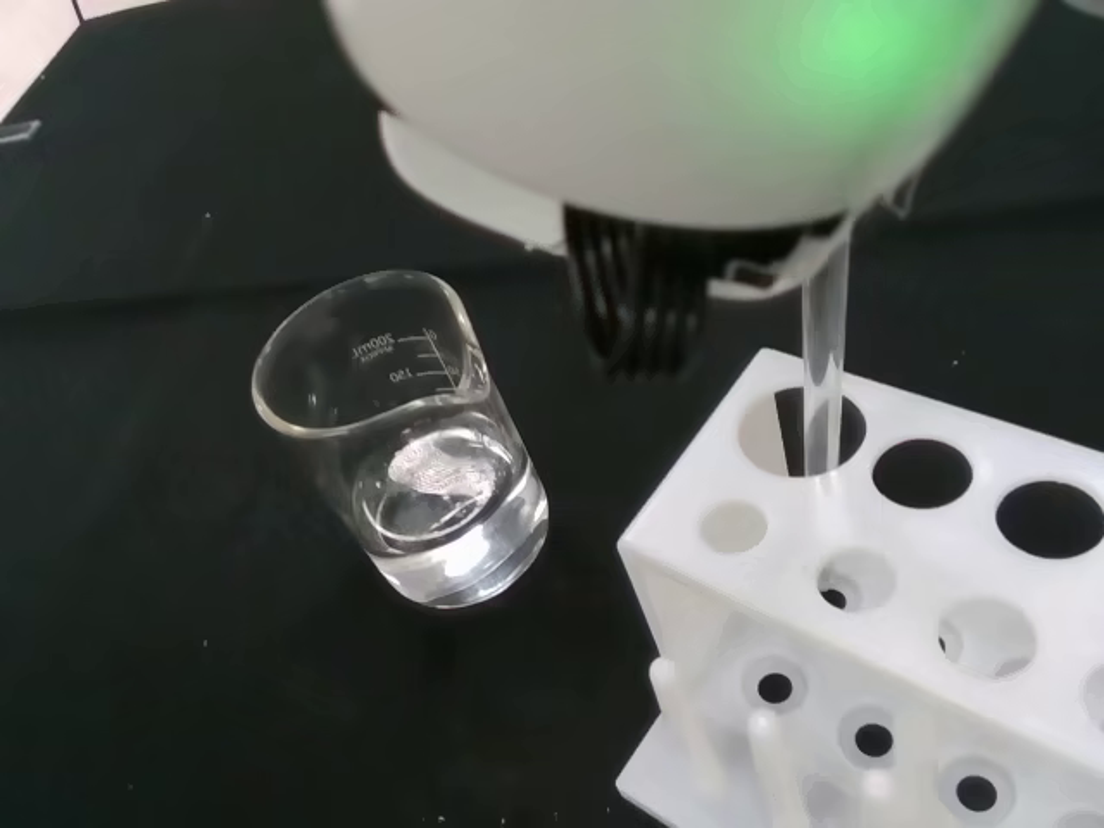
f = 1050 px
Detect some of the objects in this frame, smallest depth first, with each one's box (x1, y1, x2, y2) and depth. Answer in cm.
white test tube rack: [618, 352, 1104, 828], 21.8 cm
clear glass beaker: [252, 271, 549, 609], 36.0 cm

